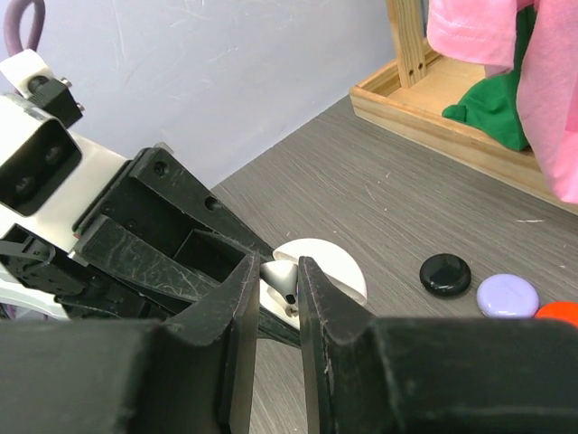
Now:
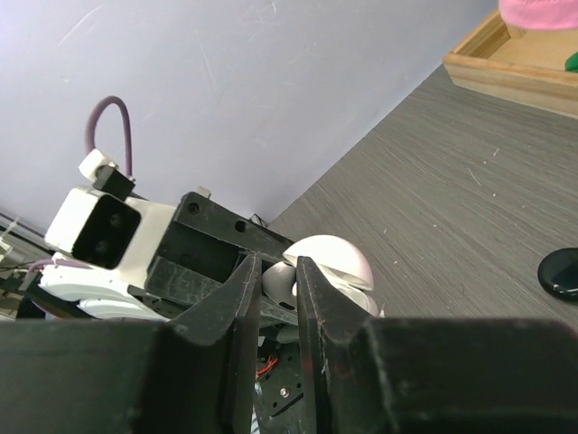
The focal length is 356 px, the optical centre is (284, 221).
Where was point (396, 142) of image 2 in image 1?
[302, 156]
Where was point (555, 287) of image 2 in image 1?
[432, 284]
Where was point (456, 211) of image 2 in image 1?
[354, 220]
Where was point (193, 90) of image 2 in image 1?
[100, 61]
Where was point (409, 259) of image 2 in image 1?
hidden
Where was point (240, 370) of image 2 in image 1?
on the gripper
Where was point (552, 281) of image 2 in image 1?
[430, 279]
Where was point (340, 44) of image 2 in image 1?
[261, 56]
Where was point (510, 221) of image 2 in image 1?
[398, 232]
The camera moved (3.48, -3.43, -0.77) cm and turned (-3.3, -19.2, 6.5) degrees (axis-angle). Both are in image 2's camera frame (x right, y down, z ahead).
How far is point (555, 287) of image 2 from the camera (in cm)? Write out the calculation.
Same point in image 1: (432, 284)
Lens distortion: small
Corrected for the turn = (432, 284) rotated by (3.3, 19.2, -6.5) degrees = (607, 247)
Shift in x = 607 - 555 = 52 px
Pixels from centre = 607 - 284 = 323 px
Depth = (focal length · move right - pixels from centre · move ahead) / shift = (356 · 3.48 - 323 · (-0.77)) / 52 = (1238.88 - (-248.71)) / 52 = 1487.59 / 52 = 28.6 cm
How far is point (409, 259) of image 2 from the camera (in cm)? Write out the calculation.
Same point in image 1: hidden, so can't triangulate
Depth by eye ≈ 42.8 cm
